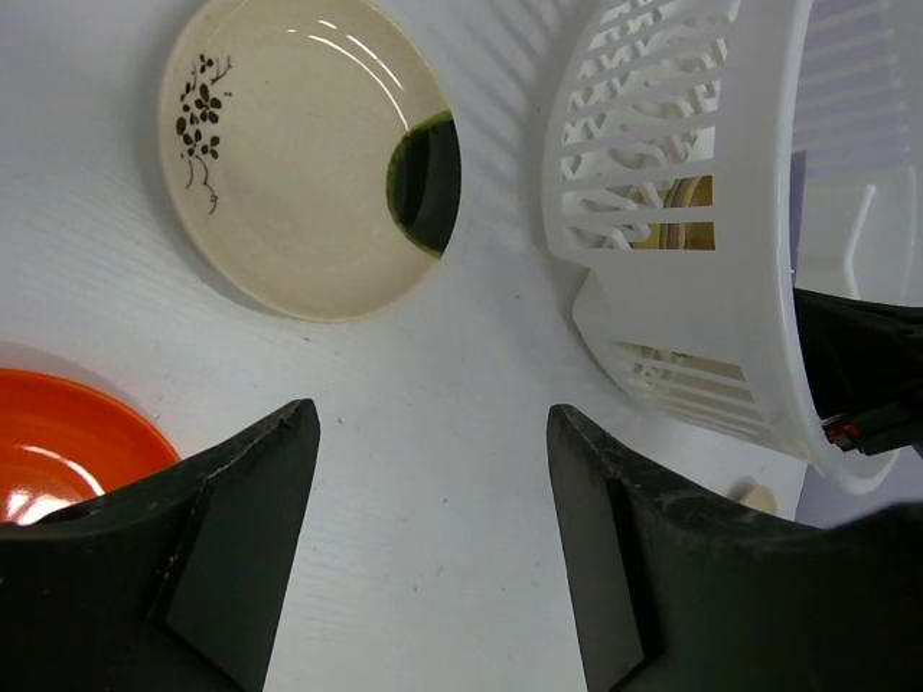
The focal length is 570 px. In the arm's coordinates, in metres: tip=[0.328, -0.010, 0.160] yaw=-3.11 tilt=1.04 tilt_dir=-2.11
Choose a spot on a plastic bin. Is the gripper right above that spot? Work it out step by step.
Plastic bin: pixel (678, 332)
Going straight down, the gripper lands at: (227, 371)
Offset right in the picture: about 0.217 m
Offset up in the picture: about 0.015 m
Picture right, in the arm's axes = (cos(yaw), sin(yaw)) = (cos(-3.11), sin(-3.11)) = (-1.000, -0.032)
Picture up, in the arm's axes = (-sin(yaw), cos(yaw)) = (0.032, -1.000)
Move = offset right * picture right + offset up * picture up = 0.217 * (-1.000, -0.032) + 0.015 * (0.032, -1.000) = (-0.217, -0.022) m
Target = tip + move = (0.328, -0.010) + (-0.217, -0.022) = (0.111, -0.032) m
Distance to move = sqrt((-0.217)^2 + (-0.022)^2) = 0.218 m
Lined up (within 0.02 m)? 0.218 >= 0.02, so no
